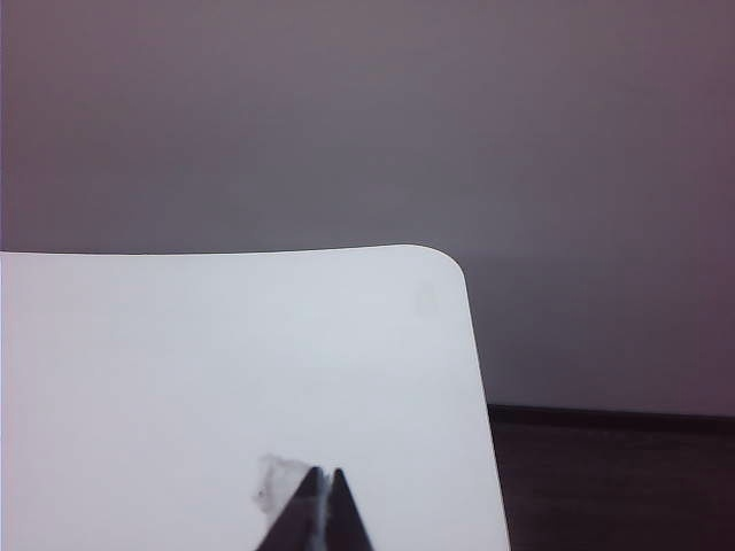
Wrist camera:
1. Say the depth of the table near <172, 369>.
About 37.1 cm
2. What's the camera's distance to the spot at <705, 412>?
About 108.4 cm
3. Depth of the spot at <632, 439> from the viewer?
About 109.5 cm
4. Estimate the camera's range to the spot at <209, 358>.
About 37.9 cm
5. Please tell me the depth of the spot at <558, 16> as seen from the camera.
About 62.6 cm
